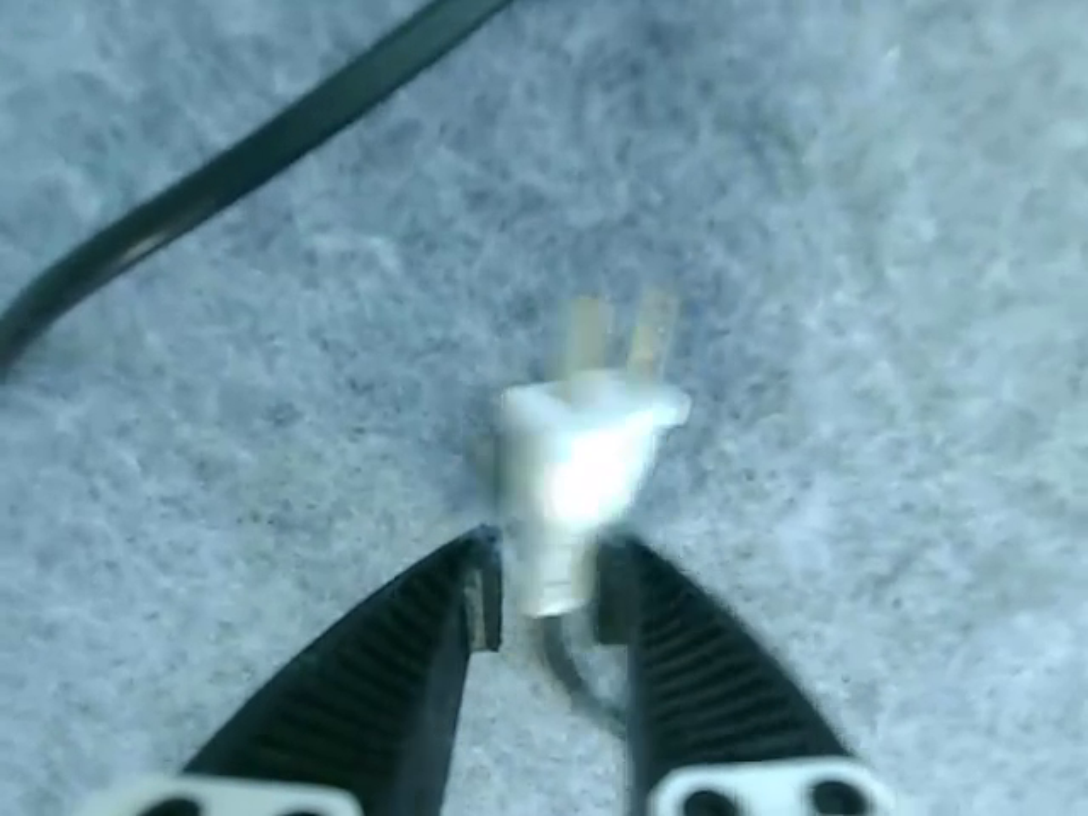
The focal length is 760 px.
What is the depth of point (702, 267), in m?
0.111
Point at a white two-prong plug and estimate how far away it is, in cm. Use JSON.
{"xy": [606, 458], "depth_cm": 10.9}
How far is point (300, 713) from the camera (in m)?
0.086
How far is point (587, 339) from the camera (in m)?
0.115
